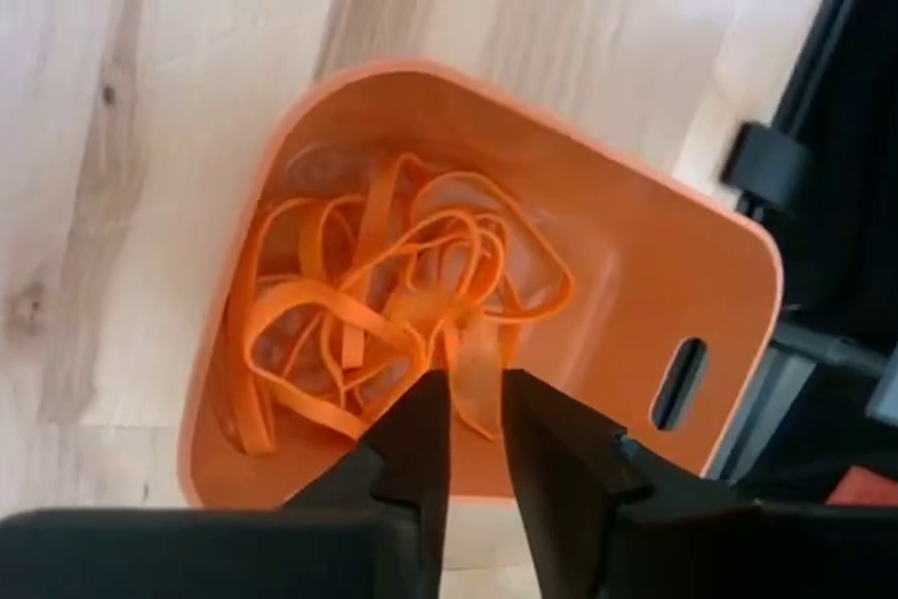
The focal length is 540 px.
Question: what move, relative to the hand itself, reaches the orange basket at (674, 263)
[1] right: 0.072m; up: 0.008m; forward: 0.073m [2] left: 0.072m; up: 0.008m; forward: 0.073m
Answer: 1

